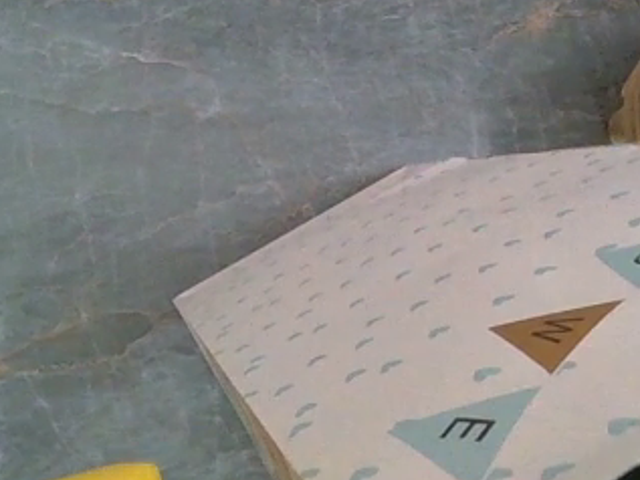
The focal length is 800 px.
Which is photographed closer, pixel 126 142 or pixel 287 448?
pixel 287 448

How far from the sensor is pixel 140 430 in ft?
1.011

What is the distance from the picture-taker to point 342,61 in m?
0.330

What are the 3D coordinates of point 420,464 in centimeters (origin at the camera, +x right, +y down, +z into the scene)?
(1.2, 2.7, 9.8)

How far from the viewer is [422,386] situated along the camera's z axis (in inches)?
4.67

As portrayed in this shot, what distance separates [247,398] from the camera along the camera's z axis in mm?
154

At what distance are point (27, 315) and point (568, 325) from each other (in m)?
0.233

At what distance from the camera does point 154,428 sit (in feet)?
1.016

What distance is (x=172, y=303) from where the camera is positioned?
0.311 meters

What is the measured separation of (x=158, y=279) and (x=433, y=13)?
0.163 metres

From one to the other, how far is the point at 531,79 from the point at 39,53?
0.210 meters

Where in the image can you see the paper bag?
(584, 305)

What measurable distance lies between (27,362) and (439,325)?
20.6 centimetres

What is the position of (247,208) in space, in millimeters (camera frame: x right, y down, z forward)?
(-28, -13, 319)

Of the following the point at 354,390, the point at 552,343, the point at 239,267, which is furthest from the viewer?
the point at 239,267

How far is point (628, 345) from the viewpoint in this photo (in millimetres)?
99

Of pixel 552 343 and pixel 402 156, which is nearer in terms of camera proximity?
pixel 552 343

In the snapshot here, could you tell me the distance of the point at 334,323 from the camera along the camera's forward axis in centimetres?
16.7
